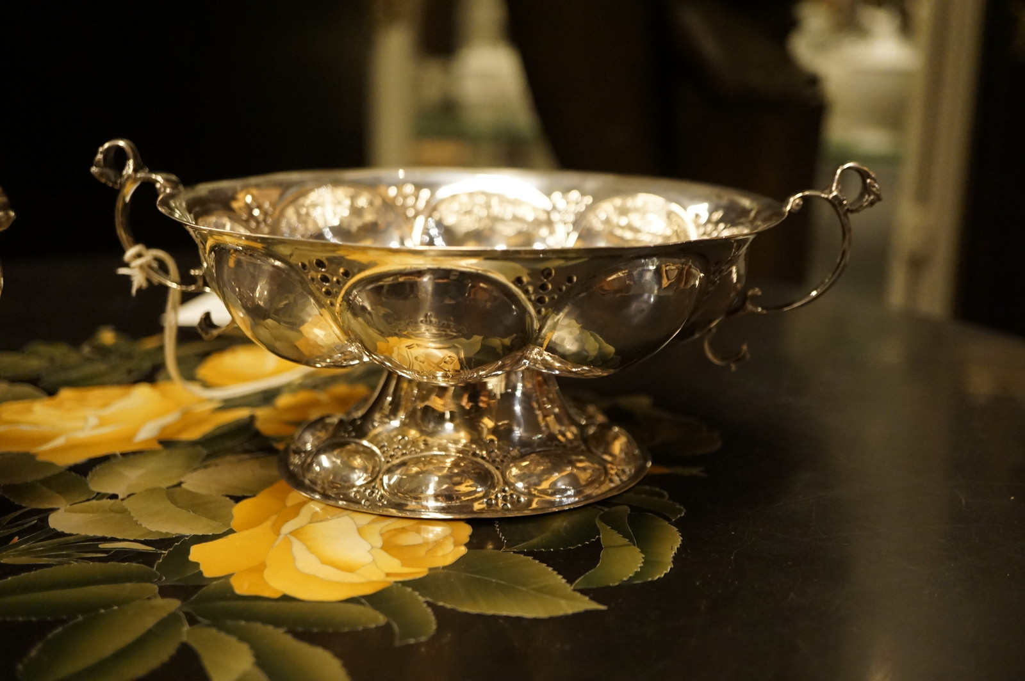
Whats the length of the bowl's foot rim @ column 464, row 453
A) 519 millimeters B) 106 millimeters C) 306 millimeters D) 180 millimeters
B
